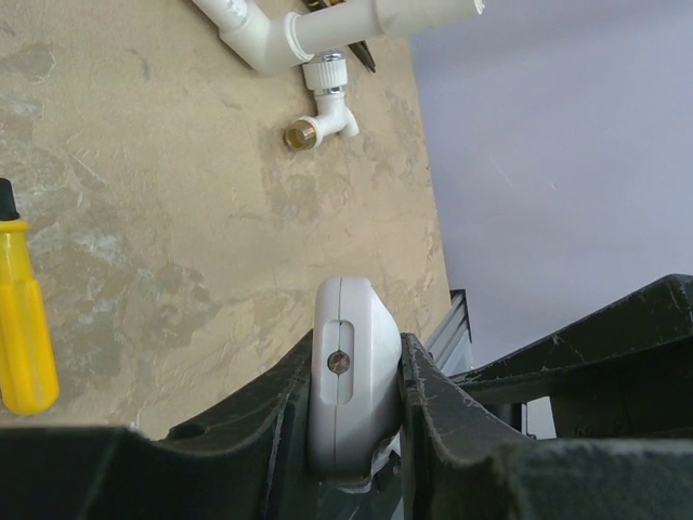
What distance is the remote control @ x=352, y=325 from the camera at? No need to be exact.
approx. 11 centimeters
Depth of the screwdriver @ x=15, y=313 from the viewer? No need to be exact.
approx. 20 centimeters
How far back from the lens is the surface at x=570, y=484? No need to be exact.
approx. 3 centimeters
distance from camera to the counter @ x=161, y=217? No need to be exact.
approx. 28 centimeters
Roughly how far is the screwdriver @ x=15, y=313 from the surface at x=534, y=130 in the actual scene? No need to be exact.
approx. 66 centimeters
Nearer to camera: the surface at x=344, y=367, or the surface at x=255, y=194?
the surface at x=344, y=367
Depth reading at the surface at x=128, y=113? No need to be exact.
approx. 27 centimeters
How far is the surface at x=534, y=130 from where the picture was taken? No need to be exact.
approx. 67 centimeters
